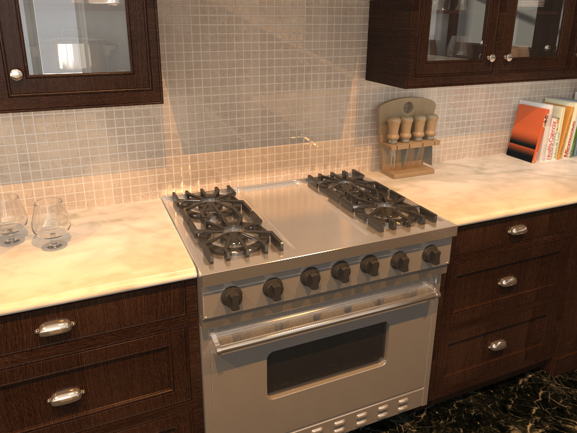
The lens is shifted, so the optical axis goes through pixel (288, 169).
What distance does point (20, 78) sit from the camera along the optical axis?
1393 millimetres

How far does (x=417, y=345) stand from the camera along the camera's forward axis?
190 centimetres

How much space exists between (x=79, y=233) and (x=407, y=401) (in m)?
1.40

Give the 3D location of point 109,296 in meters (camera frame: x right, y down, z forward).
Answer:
(-0.50, 0.35, 1.38)

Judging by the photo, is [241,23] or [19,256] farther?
[241,23]

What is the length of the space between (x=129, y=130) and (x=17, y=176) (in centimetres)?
41

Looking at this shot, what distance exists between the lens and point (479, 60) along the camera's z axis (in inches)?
80.7

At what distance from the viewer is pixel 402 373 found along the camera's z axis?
191 centimetres

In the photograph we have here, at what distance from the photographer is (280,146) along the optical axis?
2.13m

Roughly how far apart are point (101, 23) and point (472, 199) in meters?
1.50

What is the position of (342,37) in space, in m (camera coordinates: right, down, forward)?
(0.23, -0.56, 2.10)

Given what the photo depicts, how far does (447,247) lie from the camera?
1.77 meters

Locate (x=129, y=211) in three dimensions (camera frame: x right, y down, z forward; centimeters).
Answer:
(-59, 16, 185)

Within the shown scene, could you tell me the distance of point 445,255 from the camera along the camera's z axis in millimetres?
1779

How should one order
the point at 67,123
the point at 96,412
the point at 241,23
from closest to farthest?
the point at 96,412
the point at 67,123
the point at 241,23

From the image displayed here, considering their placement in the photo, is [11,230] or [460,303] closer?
[11,230]

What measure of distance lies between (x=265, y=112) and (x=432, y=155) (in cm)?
93

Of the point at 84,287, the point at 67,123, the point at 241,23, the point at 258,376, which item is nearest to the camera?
the point at 84,287

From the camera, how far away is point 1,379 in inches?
52.1

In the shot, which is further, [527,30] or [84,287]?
[527,30]

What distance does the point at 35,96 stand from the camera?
4.73 feet

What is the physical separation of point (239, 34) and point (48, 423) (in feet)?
4.71

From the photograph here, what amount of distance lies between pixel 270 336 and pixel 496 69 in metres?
1.43
